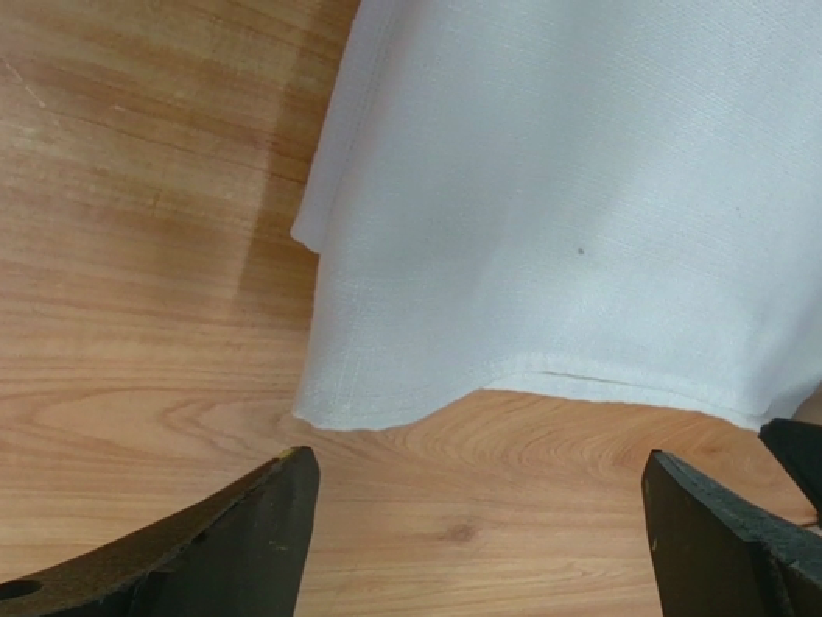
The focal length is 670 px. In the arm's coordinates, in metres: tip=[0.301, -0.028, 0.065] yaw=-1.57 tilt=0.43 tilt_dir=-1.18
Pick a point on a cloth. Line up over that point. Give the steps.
Cloth: at (637, 187)
Where the gripper would land: (395, 311)
Gap right in the picture ≈ 0.076 m
Gap up in the picture ≈ 0.025 m
Picture right, in the arm's axes = (cos(yaw), sin(yaw)) = (cos(-1.57), sin(-1.57)) = (0.001, -1.000)
Picture up, in the arm's axes = (-sin(yaw), cos(yaw)) = (1.000, 0.001)
Move = gap right * picture right + gap up * picture up = 0.076 * (0.001, -1.000) + 0.025 * (1.000, 0.001) = (0.025, -0.076) m
New position = tip + move = (0.301, -0.028) + (0.025, -0.076) = (0.326, -0.104) m
Length of the move = sqrt(0.025^2 + (-0.076)^2) = 0.080 m
Lined up before the move (within 0.02 m)? 0.080 >= 0.02, so no
